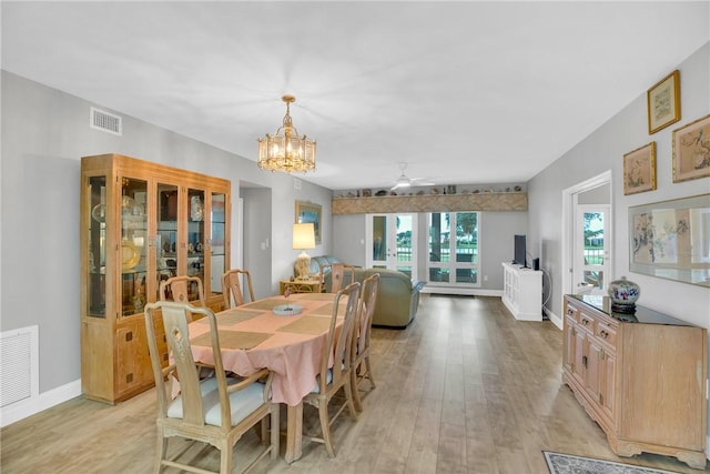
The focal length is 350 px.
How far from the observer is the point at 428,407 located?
110 inches

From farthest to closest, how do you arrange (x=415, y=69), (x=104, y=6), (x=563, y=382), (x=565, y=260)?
1. (x=565, y=260)
2. (x=563, y=382)
3. (x=415, y=69)
4. (x=104, y=6)

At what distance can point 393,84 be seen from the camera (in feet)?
8.84

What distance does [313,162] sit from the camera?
3047mm

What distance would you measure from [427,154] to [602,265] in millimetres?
3409

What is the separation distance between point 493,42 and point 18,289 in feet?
12.0

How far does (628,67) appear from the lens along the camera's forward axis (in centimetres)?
241

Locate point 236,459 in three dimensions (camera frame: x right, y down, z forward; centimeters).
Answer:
(-73, 136, 214)

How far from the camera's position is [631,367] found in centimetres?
216

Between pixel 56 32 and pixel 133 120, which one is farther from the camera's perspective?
pixel 133 120

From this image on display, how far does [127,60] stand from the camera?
7.61 ft

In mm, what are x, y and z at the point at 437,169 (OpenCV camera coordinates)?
(1432, -1172, 6039)

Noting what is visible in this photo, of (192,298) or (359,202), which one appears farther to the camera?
(359,202)

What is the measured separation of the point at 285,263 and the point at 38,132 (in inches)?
161

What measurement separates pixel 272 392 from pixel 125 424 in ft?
4.36

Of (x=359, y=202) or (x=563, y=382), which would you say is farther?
(x=359, y=202)

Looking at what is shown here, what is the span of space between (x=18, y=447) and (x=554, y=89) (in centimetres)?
454

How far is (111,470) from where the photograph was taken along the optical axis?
79.7 inches

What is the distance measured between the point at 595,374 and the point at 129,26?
3.76 metres

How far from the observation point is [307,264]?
6277 millimetres

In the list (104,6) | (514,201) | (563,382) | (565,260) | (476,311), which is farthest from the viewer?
(514,201)

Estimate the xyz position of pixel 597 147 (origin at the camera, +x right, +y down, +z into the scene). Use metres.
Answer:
(2.62, -0.97, 3.76)

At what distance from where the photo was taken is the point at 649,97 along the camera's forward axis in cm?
271
